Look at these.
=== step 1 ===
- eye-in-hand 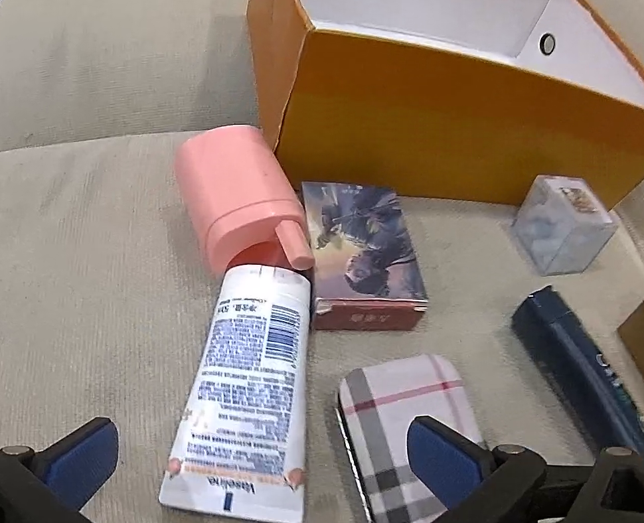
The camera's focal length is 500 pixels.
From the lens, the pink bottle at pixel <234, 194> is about 24.6 centimeters away.
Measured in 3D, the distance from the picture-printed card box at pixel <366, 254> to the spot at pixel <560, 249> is 14.2 centimeters.
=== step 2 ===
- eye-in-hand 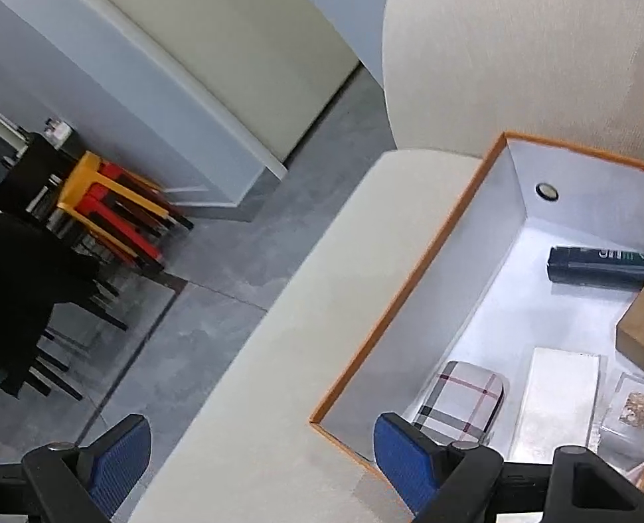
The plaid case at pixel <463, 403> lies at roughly 38.2 centimeters from the camera.
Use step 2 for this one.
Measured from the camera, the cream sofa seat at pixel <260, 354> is 53.5 centimeters away.
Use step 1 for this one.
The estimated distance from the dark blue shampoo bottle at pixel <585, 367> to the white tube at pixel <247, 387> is 17.6 centimeters.
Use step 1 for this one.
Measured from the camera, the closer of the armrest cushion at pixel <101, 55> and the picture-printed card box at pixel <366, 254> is the picture-printed card box.
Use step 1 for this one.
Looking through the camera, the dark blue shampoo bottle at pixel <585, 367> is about 23.4 centimeters away.
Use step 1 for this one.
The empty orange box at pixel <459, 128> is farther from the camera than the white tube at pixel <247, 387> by 7.6 centimeters.
